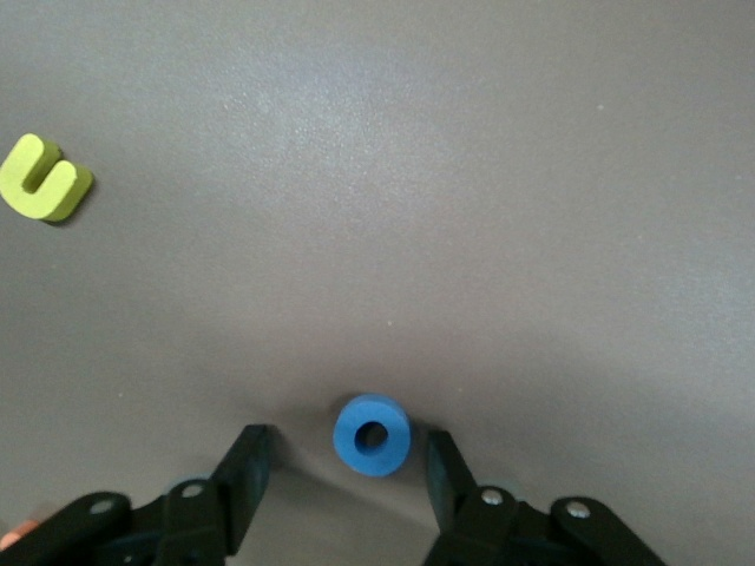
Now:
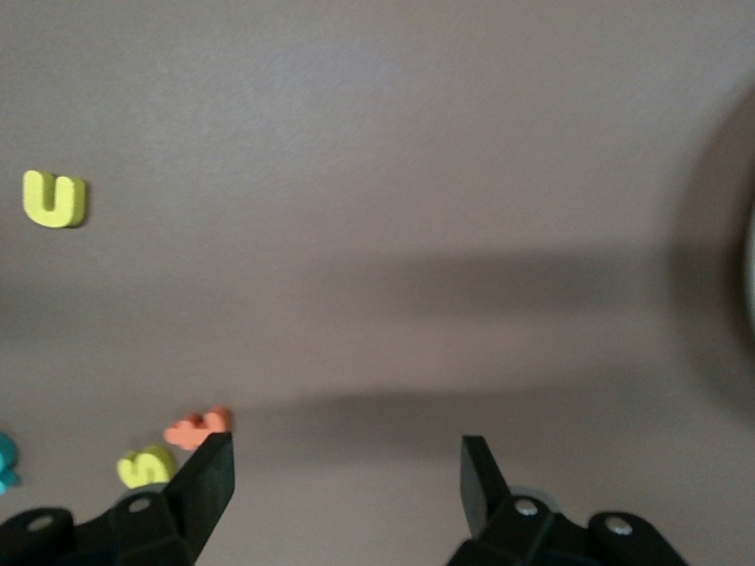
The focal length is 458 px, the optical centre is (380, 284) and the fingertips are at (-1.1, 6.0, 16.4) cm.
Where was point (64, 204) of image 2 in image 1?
[50, 194]
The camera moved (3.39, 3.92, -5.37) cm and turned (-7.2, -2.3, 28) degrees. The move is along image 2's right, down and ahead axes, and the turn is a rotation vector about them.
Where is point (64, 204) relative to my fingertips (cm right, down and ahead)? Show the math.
In image 1: (50, 194)
Lens distortion: small
With the camera's turn undone = (50, 194) rotated by (7.2, 2.3, -28) degrees = (56, 299)
Shift in y = 299 − 204 = 95 px
Pixels from centre = 299 − 284 = 15 px
Depth = (focal length × move down − pixels from centre × move ahead) ÷ shift = (458 × 3.92 − 15 × (-5.37)) ÷ 95 = (1795.36 − (-80.55)) ÷ 95 = 1875.91 ÷ 95 = 19.7 cm
Right of the camera ≈ -13.8 cm
Down from the camera ≈ -3.5 cm
Offset = (right, down, depth) − fingertips = (-13.8, -3.5, 19.7) − (-1.1, 6.0, 16.4) = (-12.7, -9.5, 3.3) cm
Is that point where the fingertips would close? no
